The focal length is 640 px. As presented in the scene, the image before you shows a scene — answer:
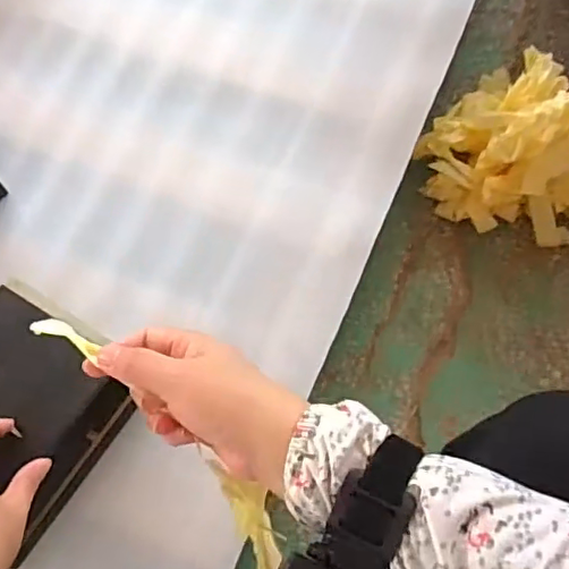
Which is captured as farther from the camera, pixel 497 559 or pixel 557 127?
pixel 557 127

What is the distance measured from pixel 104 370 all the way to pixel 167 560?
310 millimetres

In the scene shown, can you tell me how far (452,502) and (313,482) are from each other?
66 millimetres

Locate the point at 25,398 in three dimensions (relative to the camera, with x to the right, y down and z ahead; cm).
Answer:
(-21.9, 9.8, 53.4)

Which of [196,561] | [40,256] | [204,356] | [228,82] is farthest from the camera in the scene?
[228,82]

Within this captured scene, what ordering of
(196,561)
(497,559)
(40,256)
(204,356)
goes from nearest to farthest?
(497,559)
(204,356)
(196,561)
(40,256)

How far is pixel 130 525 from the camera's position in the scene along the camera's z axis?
602 millimetres

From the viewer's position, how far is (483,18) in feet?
3.27

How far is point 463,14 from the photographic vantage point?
0.81m

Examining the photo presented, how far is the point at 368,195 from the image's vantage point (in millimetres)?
711

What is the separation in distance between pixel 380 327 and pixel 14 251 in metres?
0.44

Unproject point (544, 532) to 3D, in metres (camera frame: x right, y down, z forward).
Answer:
(0.116, 0.111, 0.279)

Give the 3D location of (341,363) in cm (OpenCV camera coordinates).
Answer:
(7.0, 9.8, 77.9)

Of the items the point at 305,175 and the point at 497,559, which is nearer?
the point at 497,559

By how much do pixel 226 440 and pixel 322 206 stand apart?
0.42m

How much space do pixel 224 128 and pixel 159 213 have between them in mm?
131

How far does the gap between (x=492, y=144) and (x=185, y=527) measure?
567 millimetres

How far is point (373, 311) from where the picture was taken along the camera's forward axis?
0.80 meters

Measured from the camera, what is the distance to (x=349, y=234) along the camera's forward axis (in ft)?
2.27

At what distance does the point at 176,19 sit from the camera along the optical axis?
83.3 centimetres

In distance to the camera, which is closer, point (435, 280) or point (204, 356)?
point (204, 356)

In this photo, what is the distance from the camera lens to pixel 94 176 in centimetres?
74.9

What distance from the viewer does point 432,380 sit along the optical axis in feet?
2.59
